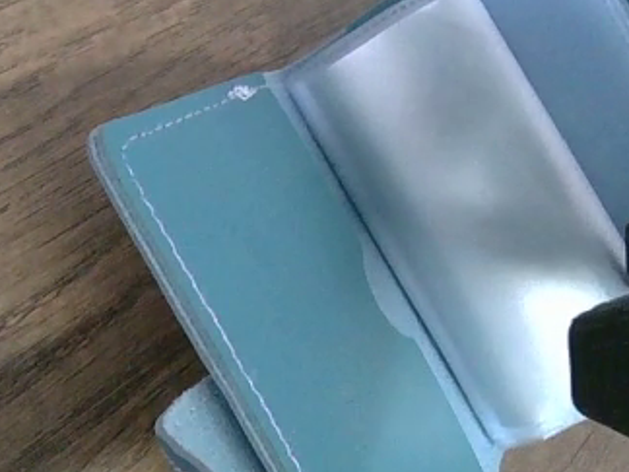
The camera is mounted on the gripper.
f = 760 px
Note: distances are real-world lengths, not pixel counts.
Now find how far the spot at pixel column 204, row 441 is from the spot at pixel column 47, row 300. Roughly 44 mm.
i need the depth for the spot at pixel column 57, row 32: It's about 149 mm away.
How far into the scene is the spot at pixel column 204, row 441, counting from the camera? Depth: 108 mm.
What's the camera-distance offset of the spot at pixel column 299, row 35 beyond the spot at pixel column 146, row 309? About 45 mm further away.
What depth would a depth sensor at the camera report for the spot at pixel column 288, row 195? Estimated at 140 mm.
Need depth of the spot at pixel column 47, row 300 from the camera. Its depth is about 132 mm.
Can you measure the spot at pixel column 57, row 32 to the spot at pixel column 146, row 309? approx 58 mm
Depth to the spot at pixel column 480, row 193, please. Depth: 162 mm.
